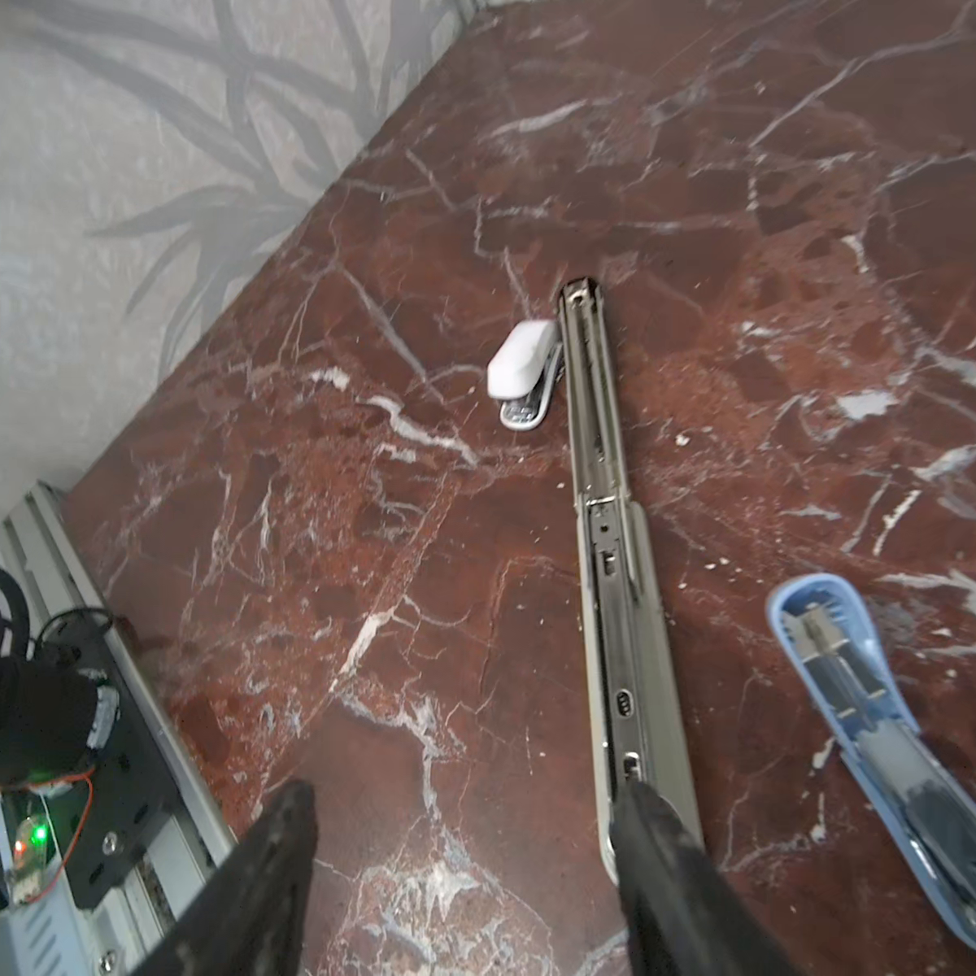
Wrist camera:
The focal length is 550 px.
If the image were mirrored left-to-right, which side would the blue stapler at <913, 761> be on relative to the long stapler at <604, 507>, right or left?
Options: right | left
left
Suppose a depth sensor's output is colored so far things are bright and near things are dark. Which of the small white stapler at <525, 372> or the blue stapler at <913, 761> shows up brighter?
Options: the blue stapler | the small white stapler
the small white stapler
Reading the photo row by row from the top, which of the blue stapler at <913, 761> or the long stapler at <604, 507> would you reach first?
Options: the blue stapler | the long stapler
the long stapler
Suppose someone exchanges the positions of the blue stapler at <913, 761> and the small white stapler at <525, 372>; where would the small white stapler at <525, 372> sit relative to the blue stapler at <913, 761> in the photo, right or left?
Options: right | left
right
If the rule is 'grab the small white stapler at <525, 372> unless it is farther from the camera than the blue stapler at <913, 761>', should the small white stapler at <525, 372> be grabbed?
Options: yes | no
no
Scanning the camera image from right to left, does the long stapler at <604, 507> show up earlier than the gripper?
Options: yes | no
yes
